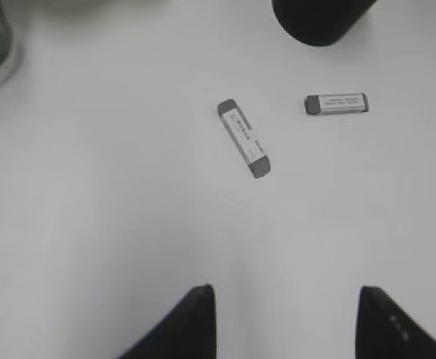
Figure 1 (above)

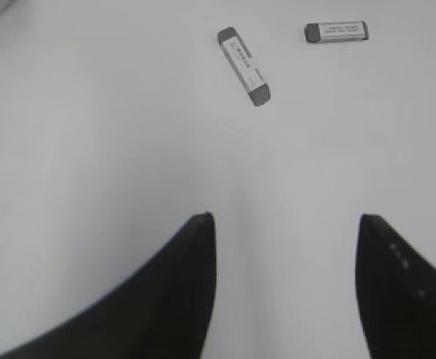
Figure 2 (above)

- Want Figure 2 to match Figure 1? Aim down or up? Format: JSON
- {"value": "up"}
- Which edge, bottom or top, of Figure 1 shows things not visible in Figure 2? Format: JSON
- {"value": "top"}
